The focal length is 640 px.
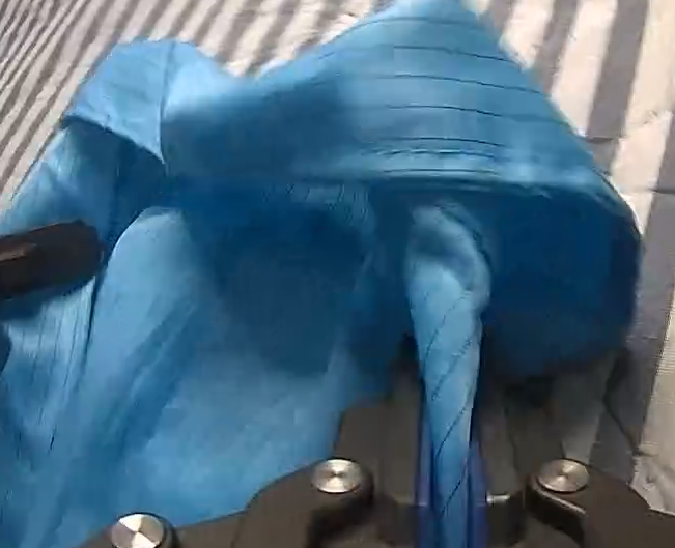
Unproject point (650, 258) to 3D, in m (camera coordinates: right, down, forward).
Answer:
(0.076, -0.002, 0.141)

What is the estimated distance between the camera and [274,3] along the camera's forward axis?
25.1 cm

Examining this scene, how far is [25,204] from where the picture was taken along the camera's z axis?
0.630 feet

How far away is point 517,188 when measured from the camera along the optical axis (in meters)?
0.105

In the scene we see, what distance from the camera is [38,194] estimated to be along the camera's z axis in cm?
19.2

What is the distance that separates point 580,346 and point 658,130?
7.1cm

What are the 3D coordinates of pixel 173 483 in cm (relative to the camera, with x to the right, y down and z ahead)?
(-4.3, 5.4, 15.3)

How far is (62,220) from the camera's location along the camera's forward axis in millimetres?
190

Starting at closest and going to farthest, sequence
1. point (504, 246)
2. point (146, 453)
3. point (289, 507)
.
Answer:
point (289, 507), point (504, 246), point (146, 453)

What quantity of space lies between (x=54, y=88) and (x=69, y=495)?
0.232 m

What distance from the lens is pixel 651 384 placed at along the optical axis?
0.130 m

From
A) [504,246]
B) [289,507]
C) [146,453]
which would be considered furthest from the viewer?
[146,453]

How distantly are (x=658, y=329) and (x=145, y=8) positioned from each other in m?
0.289

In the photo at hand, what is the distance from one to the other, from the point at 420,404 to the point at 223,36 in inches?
8.26

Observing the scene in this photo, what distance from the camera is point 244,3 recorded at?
0.861 ft

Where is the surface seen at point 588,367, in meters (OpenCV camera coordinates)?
(0.057, 0.023, 0.138)

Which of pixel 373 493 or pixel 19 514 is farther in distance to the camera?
pixel 19 514

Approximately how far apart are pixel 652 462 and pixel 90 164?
180mm

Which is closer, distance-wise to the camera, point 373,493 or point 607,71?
point 373,493

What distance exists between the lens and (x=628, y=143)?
0.155 m

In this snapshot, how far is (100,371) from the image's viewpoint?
0.558 ft

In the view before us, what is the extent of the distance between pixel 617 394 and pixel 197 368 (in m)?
0.104
